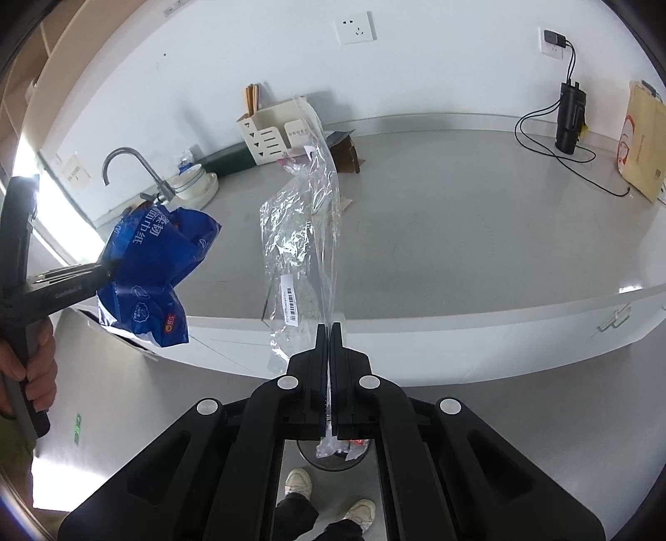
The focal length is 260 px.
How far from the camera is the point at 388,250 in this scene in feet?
1.31

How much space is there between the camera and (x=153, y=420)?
1078mm

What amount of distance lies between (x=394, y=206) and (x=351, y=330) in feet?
0.80

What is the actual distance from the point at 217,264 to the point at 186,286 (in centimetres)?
8.5

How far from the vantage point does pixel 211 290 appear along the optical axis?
0.45 metres

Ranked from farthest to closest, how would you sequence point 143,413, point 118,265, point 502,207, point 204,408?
point 143,413
point 502,207
point 118,265
point 204,408

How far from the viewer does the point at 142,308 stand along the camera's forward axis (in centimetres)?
15.4

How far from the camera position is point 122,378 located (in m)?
1.30

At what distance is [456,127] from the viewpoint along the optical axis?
0.60m

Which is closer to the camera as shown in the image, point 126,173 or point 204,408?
point 204,408

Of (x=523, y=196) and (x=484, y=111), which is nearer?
(x=523, y=196)

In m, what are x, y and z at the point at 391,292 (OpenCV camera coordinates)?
(0.085, 0.028, 0.355)

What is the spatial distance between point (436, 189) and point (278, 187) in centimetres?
37.1

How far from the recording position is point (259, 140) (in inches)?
25.38

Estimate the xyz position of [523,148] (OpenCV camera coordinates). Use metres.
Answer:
(0.523, -0.339, 0.490)

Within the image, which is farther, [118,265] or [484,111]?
[484,111]

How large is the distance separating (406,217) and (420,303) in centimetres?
17.2

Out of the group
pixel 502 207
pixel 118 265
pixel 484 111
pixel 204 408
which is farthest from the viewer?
pixel 484 111

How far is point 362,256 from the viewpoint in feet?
1.33

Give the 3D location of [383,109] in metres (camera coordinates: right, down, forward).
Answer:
(0.150, -0.464, 0.613)

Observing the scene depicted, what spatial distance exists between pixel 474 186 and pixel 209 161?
0.77m

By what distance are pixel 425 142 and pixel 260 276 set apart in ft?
1.73

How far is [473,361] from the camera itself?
0.55 m
